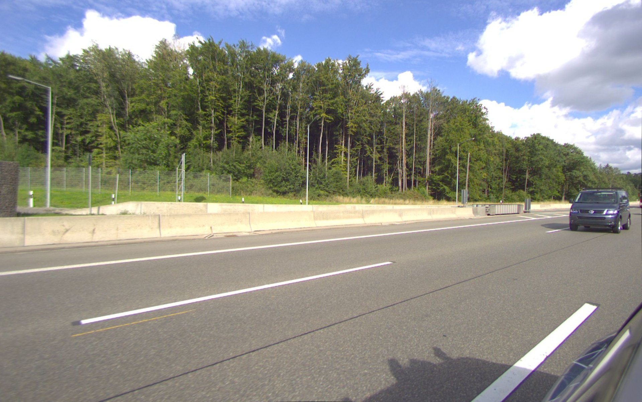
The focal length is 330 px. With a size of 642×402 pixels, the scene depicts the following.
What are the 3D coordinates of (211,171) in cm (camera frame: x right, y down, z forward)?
(-1446, -338, 4565)

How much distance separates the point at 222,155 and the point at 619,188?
4256 centimetres

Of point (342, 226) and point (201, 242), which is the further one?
point (342, 226)

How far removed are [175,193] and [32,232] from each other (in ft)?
87.6

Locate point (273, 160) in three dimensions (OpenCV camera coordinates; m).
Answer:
(-5.58, -4.56, 43.10)

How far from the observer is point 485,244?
35.4ft

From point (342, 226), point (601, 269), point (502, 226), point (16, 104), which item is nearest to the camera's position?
point (601, 269)

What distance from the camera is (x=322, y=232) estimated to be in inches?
545

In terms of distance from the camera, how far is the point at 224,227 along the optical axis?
42.5ft

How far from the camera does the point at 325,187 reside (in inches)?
1831

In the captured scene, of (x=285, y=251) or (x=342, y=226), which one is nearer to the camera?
(x=285, y=251)

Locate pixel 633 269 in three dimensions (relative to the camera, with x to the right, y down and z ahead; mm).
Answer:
(6678, 1472, 6998)

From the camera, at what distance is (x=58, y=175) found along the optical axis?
40292mm

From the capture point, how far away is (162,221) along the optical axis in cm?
1155

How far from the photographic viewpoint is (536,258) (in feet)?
27.4

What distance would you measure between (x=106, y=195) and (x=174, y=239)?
25375 mm

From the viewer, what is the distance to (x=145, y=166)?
42.0 metres

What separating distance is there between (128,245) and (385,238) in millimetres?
8294

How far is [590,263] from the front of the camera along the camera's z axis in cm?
768

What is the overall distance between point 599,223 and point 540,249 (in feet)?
28.2

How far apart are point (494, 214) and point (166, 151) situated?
3773 centimetres

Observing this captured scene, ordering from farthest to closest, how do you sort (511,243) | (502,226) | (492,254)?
(502,226)
(511,243)
(492,254)

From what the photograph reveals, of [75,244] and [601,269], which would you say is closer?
[601,269]
